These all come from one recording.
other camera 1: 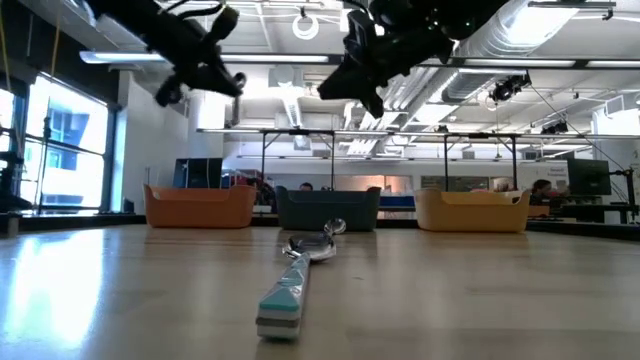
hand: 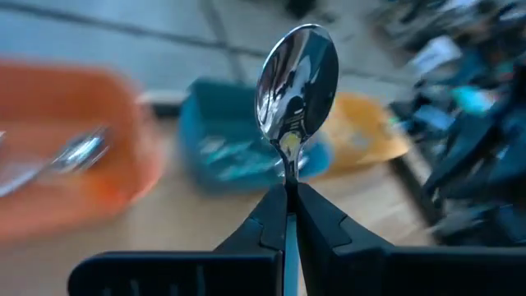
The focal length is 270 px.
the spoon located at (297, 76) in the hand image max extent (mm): 51
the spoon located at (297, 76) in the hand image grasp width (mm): 32
